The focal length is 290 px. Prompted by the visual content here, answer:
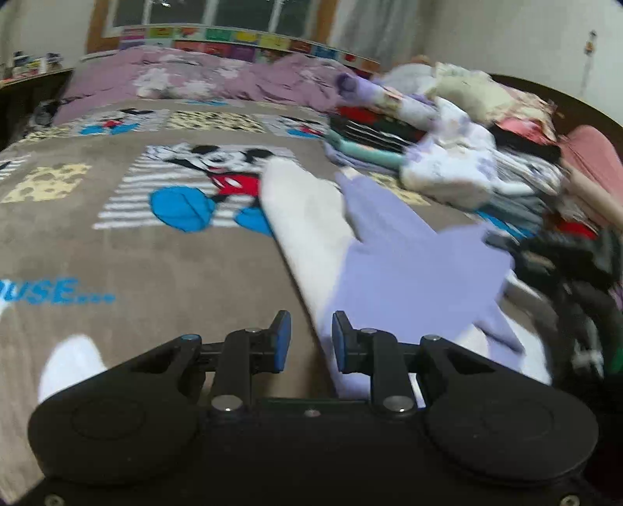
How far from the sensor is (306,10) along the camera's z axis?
138.1cm

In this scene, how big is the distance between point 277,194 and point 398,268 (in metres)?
0.16

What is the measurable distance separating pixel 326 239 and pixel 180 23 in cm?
170.9

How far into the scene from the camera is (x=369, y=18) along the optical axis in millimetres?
1420

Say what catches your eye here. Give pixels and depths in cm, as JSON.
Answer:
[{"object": "bed blanket", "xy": [136, 253], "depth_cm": 22.4}]

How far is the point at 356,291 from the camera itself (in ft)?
0.76

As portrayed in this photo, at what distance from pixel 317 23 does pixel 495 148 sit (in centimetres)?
158.7

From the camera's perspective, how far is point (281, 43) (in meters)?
1.40

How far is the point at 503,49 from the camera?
1.07 m

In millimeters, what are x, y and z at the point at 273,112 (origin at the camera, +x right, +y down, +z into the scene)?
(-155, -528, 1016)

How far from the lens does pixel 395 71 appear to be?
1.29m

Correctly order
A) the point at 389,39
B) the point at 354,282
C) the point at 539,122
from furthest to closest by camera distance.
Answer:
the point at 389,39, the point at 539,122, the point at 354,282

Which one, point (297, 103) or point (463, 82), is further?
point (297, 103)

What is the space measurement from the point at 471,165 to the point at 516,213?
0.628ft

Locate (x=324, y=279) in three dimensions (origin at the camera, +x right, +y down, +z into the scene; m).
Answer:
(0.009, 0.024, 0.238)

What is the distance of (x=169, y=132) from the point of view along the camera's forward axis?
1.923ft

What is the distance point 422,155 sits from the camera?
0.52m

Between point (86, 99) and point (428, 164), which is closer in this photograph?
point (428, 164)
